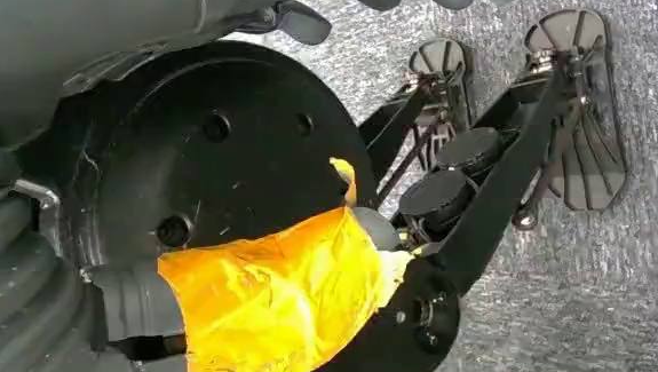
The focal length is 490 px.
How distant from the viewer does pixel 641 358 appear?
1.785 feet

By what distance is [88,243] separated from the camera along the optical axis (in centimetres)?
13.4

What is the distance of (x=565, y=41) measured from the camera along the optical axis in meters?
0.53

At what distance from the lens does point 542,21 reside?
1.799ft

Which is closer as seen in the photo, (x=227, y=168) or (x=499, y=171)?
(x=227, y=168)

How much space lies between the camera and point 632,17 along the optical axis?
1.594 feet

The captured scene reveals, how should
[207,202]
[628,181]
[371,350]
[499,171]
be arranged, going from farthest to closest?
1. [628,181]
2. [499,171]
3. [371,350]
4. [207,202]

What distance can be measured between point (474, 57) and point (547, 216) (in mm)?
229

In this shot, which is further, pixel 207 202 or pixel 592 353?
pixel 592 353

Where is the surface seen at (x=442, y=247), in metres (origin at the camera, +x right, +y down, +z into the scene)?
(0.073, 0.039, 0.308)

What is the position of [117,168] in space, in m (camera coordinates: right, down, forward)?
(-0.055, -0.005, 0.134)

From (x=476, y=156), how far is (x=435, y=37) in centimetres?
35.1

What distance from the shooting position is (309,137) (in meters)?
0.17

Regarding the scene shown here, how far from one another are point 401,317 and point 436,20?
504mm

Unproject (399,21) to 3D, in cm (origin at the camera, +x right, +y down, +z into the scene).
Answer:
(10.4, -24.2, 70.0)

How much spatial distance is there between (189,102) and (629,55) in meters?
0.52

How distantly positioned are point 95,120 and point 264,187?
0.05 meters

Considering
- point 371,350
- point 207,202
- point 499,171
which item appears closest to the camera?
point 207,202

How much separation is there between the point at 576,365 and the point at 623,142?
0.965ft

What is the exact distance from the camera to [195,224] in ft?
0.45

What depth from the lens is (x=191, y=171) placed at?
0.453 ft

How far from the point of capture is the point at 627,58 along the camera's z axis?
19.55 inches
